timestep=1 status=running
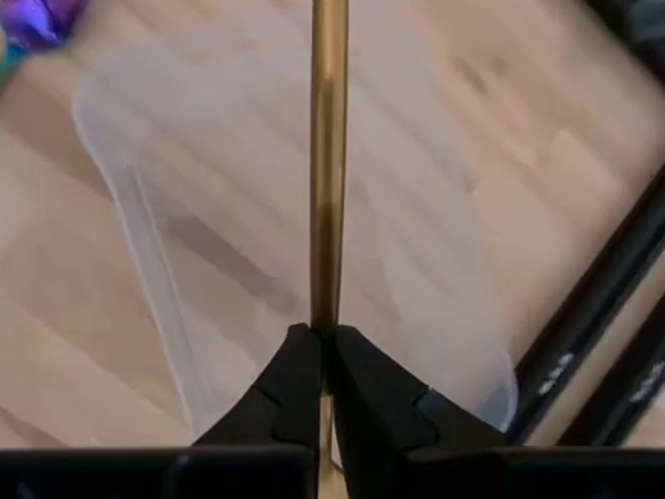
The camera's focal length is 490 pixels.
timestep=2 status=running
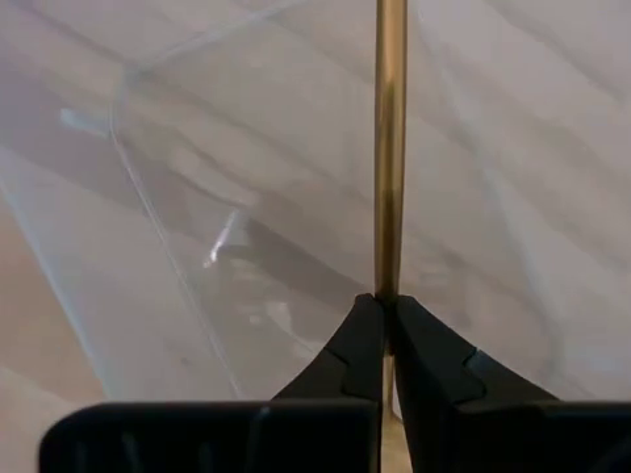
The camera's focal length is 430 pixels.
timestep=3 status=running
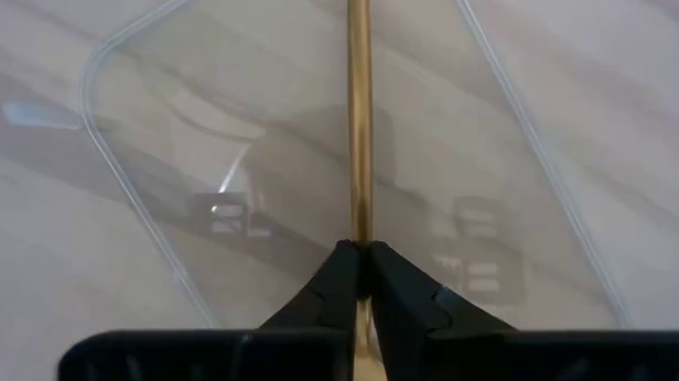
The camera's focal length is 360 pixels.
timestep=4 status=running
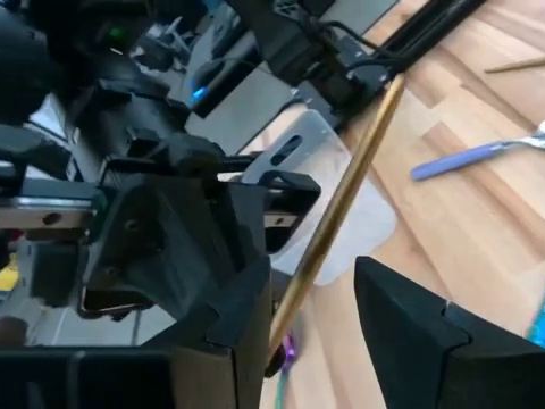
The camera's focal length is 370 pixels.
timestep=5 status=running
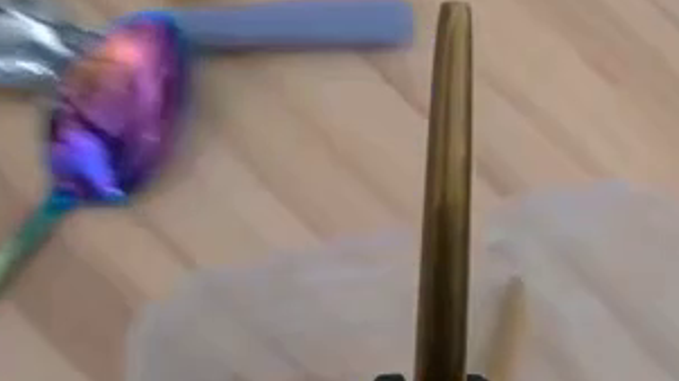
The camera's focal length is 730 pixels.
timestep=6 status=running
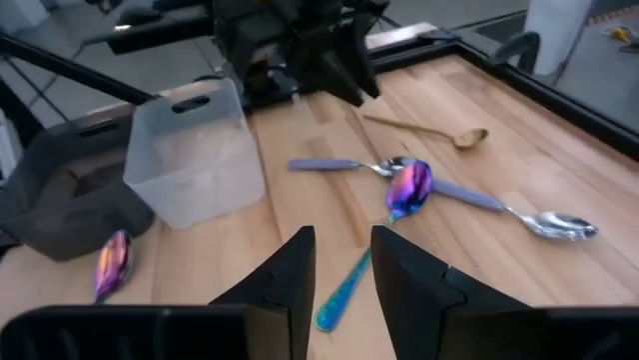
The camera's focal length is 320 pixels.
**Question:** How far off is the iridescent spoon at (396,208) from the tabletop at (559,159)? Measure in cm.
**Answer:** 20.8 centimetres

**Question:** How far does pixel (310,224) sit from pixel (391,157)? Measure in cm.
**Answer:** 14.0 centimetres

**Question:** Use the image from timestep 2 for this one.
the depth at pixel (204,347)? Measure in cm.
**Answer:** 16.2 centimetres

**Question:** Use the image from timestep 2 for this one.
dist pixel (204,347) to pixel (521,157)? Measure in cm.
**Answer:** 14.0 centimetres

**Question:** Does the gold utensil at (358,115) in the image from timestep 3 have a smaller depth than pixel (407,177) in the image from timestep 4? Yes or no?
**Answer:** Yes

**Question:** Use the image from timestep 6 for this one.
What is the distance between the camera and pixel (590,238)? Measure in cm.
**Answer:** 29.7 centimetres

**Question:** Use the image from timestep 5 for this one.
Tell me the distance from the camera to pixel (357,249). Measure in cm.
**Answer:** 25.3 centimetres

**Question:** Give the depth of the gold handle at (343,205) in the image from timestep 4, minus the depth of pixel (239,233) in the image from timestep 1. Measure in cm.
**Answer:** -14.1 centimetres

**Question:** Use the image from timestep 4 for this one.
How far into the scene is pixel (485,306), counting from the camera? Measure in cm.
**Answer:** 28.7 centimetres

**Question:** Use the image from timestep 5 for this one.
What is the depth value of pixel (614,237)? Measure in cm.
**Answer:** 25.8 centimetres

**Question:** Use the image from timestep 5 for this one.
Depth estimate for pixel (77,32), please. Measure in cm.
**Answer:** 26.4 centimetres

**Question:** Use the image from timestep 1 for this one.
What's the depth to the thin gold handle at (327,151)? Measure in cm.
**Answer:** 9.3 centimetres

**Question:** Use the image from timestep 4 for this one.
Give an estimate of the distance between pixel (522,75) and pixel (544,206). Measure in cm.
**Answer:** 16.1 centimetres

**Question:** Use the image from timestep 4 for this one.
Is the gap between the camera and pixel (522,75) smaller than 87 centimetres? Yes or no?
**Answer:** Yes

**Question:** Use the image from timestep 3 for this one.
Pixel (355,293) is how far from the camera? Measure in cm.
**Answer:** 7.3 centimetres

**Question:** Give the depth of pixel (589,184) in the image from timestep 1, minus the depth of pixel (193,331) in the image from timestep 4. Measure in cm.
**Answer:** 26.4 centimetres

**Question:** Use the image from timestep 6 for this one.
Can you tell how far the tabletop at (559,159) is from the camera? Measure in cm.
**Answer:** 37.4 centimetres

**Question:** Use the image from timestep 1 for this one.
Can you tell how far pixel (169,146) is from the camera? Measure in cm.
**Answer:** 25.8 centimetres

